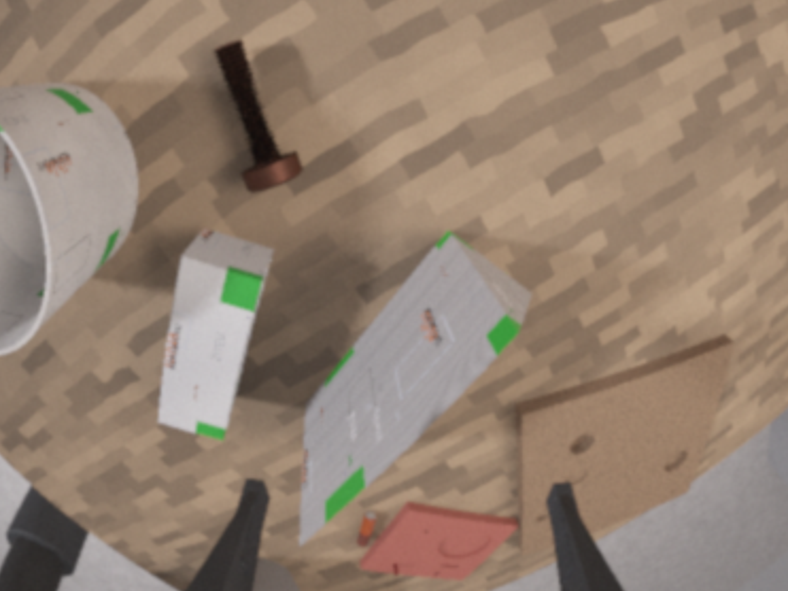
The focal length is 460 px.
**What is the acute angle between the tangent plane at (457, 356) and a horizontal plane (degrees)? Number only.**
90

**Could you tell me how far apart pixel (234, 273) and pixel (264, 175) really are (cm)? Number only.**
4.8

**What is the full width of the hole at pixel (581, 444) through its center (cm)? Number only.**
2.2

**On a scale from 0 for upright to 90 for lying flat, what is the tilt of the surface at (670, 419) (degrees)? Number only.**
90

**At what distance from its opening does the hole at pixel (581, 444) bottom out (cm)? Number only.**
1.1

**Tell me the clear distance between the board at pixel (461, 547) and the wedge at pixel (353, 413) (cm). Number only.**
7.1

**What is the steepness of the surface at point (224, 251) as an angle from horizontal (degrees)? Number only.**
90

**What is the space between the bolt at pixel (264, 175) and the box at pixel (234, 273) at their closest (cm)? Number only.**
3.3

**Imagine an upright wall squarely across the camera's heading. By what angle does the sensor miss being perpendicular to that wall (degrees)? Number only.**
27

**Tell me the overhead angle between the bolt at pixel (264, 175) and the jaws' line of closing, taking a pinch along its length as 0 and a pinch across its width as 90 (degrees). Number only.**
74

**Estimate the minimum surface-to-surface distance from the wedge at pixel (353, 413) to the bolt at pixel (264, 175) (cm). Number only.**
8.6

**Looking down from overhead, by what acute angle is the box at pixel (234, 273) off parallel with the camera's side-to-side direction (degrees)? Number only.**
69

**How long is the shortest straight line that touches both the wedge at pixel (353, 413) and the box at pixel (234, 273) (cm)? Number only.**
4.8

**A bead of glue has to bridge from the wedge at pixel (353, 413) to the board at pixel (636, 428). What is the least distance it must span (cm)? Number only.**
5.5

